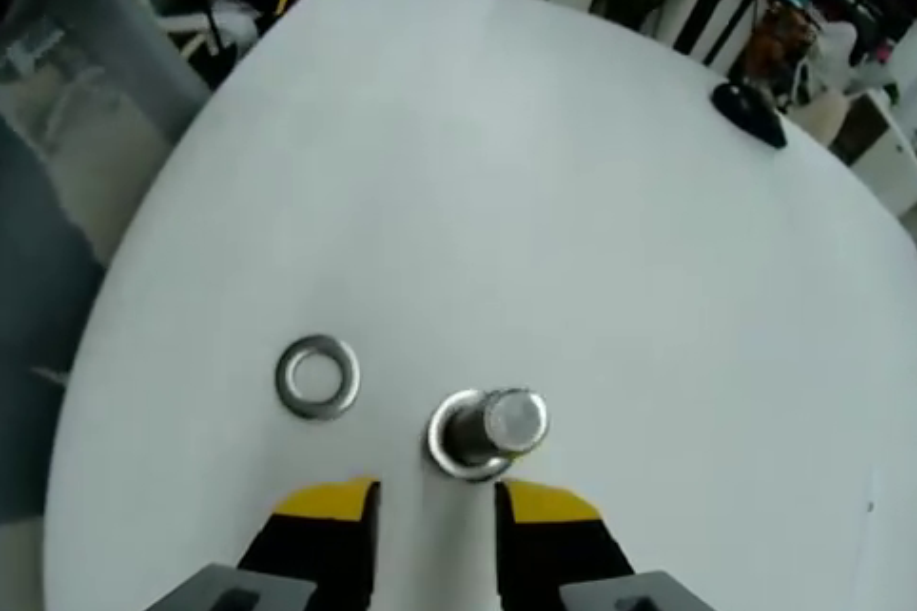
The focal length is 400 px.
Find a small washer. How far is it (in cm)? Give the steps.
Position in the image: (318, 345)
Edge pixels: (317, 335), (317, 419)
Size in pixels = 419 − 335 = 84 px
Real size ≈ 3.5 cm
Depth = focal length × real size ÷ size in pixels = 400 × 3.5 ÷ 84 = 16.7 cm
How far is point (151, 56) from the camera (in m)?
0.174
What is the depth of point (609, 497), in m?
0.149
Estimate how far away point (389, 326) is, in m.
0.172
